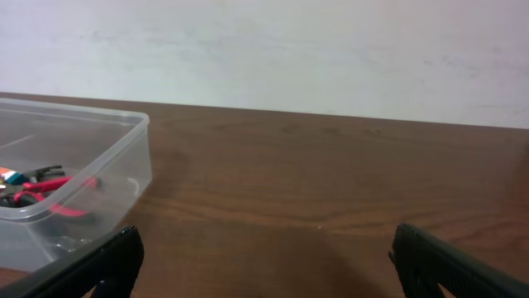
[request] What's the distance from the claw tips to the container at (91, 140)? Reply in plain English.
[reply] About 36.8 centimetres.
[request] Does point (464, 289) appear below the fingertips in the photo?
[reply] Yes.
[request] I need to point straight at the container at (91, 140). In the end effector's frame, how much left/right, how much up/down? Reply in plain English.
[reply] Move 24.0 centimetres to the left and 7.4 centimetres down.
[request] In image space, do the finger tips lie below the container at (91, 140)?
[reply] Yes.
